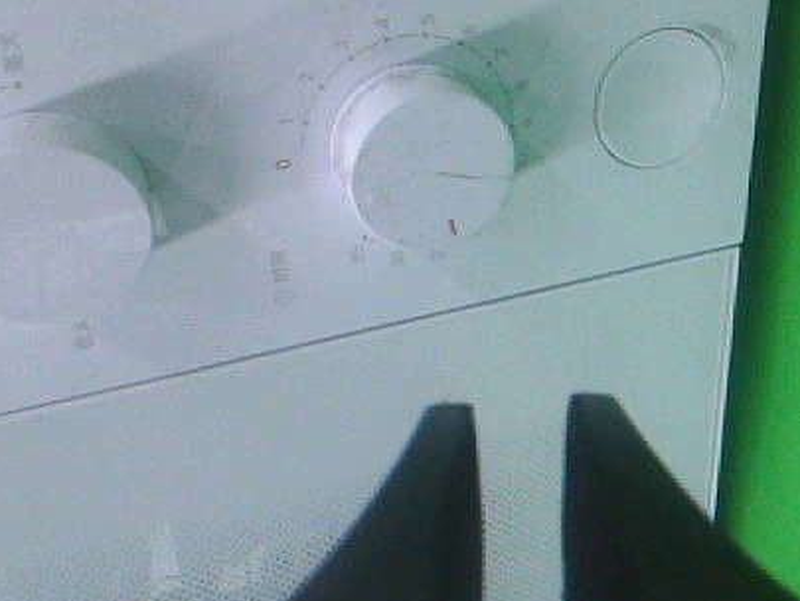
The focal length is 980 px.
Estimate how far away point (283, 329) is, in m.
0.227
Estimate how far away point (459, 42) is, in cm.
21.1
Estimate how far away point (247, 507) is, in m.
0.247
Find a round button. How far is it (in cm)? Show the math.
Position in the image: (660, 95)
Opposite edges: (659, 28), (659, 167)
Size in the image = 167 − 28 = 139 px
Physical size ≈ 3.4 cm
Depth = focal length × physical size ÷ size in the image = 980 × 3.4 ÷ 139 = 24.0 cm
